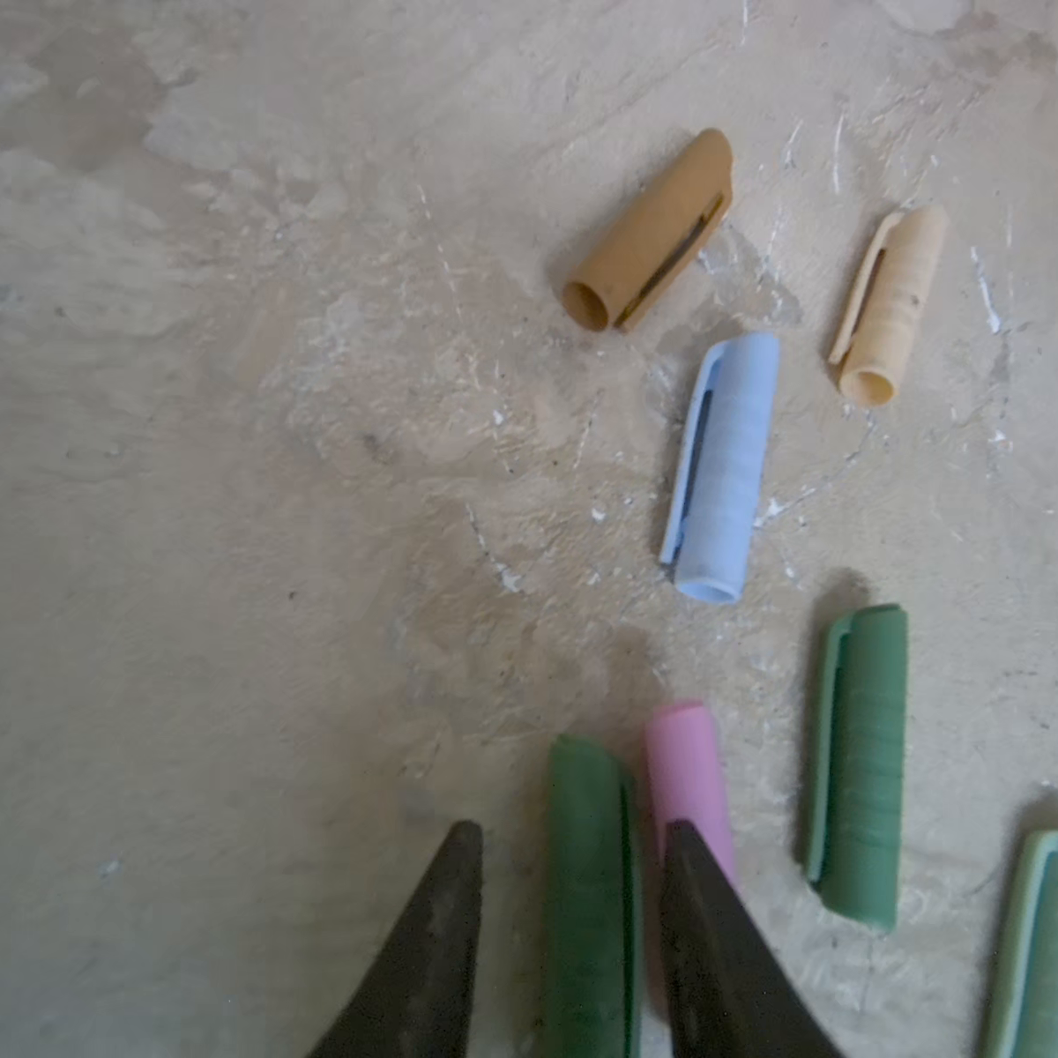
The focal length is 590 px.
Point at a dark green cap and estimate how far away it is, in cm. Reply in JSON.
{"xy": [590, 915], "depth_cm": 9.7}
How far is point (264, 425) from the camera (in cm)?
11.0
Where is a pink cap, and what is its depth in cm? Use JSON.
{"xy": [687, 770], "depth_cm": 10.6}
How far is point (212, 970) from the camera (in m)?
0.091
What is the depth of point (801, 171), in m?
0.162
